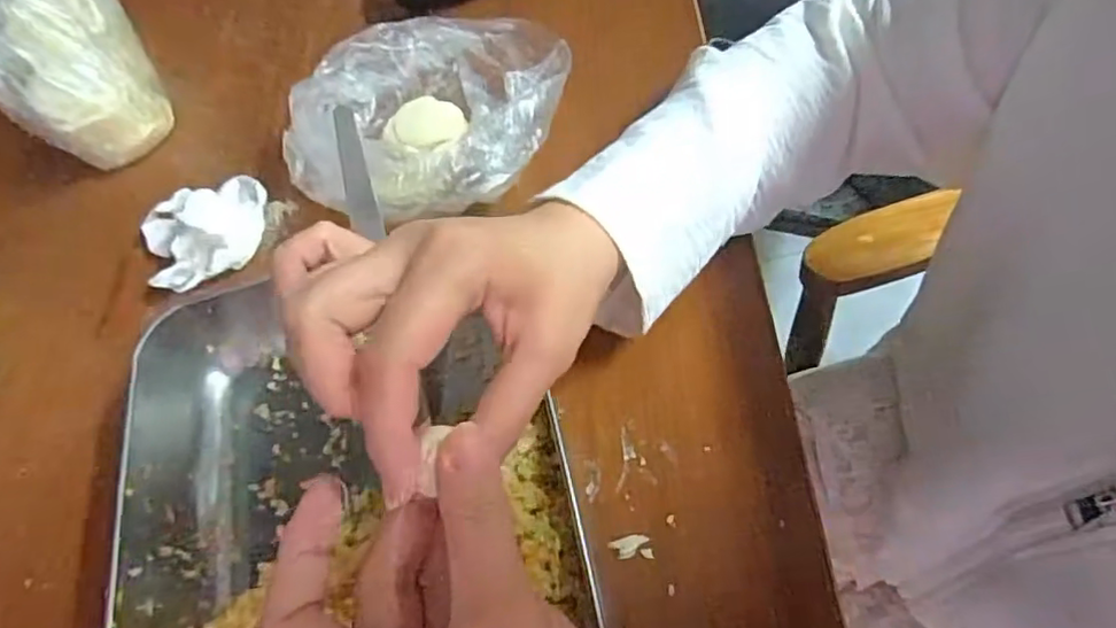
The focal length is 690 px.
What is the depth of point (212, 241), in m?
0.402
